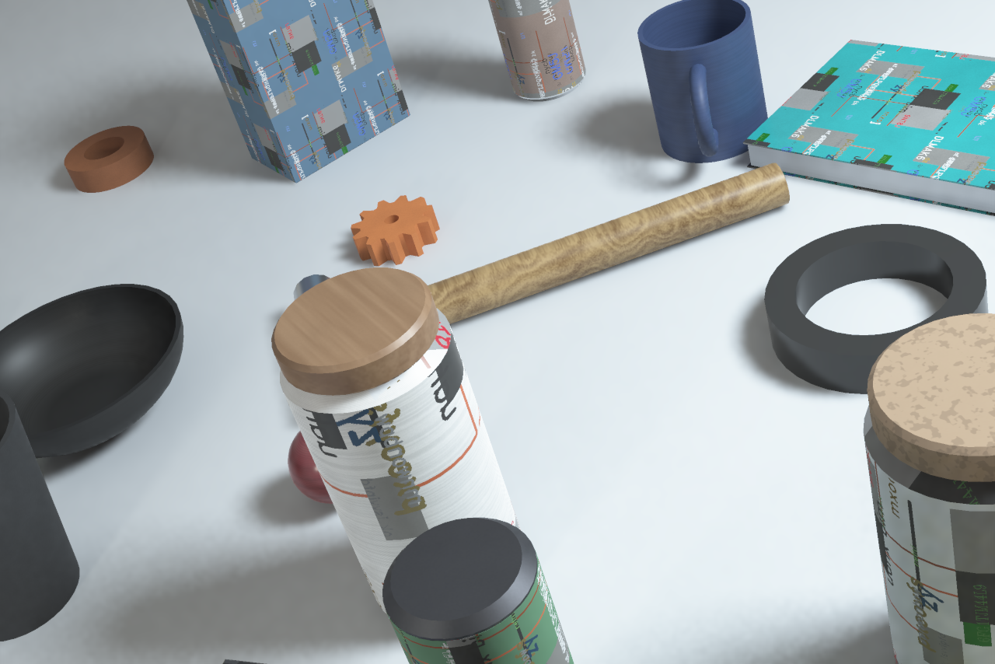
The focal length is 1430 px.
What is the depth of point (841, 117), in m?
0.849
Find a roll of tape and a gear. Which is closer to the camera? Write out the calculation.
Roll of tape: pixel (109, 159), depth ≈ 105.8 cm
Gear: pixel (395, 230), depth ≈ 87.9 cm
Compare the depths: 87.9 < 105.8
Answer: gear
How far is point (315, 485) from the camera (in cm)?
69.4
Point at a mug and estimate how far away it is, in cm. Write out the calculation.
Position in the image: (703, 78)
Edges: (649, 89), (759, 70)
Size in pixels = sqrt((759 - 649)^2 + (89 - 70)^2) = 112 px
True size ≈ 6.7 cm
Depth = focal length * true size / size in pixels = 1430 * 6.7 / 112 = 85.5 cm
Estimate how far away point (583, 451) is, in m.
0.702
